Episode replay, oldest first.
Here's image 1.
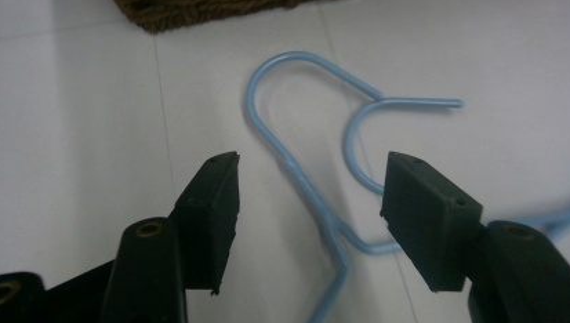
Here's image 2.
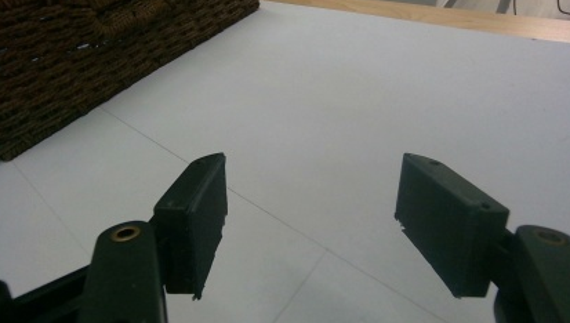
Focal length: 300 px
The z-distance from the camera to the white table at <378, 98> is 264 mm.
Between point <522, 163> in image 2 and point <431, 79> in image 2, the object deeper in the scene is point <431, 79> in image 2.
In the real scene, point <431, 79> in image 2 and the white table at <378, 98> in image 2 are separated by 55 mm, point to point.
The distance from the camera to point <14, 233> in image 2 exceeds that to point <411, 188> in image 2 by 126 mm.
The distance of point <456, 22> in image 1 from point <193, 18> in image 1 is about 143 mm.
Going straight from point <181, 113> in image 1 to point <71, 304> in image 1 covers 102 mm.
